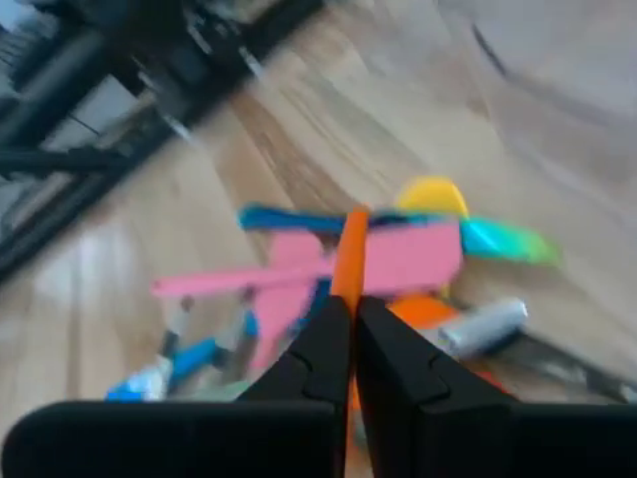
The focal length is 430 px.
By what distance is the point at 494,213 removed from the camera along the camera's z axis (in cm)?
23.4

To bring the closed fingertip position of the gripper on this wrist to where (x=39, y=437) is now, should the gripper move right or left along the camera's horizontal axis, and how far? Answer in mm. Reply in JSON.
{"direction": "left", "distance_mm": 31}

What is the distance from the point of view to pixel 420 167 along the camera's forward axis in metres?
0.279

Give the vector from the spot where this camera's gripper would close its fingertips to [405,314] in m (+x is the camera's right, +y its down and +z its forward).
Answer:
(0.032, 0.017, 0.096)

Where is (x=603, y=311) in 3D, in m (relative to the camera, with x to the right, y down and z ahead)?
(0.121, 0.031, 0.184)

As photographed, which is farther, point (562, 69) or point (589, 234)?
point (562, 69)

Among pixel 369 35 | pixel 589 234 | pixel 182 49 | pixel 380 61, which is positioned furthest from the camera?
pixel 182 49

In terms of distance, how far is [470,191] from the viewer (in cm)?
25.0

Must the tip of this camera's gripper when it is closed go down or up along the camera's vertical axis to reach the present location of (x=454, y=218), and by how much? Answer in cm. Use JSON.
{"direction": "up", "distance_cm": 2.9}

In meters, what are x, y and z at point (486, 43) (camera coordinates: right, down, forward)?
(0.120, -0.140, 0.311)

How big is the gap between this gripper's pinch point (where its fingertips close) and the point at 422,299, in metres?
0.105

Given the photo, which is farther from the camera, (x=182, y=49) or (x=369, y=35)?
(x=182, y=49)

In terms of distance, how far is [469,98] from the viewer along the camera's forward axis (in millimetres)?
290

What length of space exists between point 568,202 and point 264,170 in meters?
0.229

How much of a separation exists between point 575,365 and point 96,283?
1.281ft

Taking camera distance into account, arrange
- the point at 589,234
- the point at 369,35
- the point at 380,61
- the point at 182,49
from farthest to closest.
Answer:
the point at 182,49, the point at 369,35, the point at 380,61, the point at 589,234

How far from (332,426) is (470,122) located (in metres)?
0.276

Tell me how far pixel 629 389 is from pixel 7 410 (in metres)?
0.444

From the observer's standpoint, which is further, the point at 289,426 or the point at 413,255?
the point at 413,255

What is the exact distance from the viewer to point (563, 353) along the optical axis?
17.7 cm

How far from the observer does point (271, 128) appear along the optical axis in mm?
395

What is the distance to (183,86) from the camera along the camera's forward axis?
18.42 inches

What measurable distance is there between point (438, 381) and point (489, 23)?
332 millimetres

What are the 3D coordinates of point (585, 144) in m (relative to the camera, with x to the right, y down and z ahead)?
(0.142, -0.050, 0.230)

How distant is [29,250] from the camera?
501 mm

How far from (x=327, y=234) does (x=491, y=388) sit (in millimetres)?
216

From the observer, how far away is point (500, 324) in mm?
188
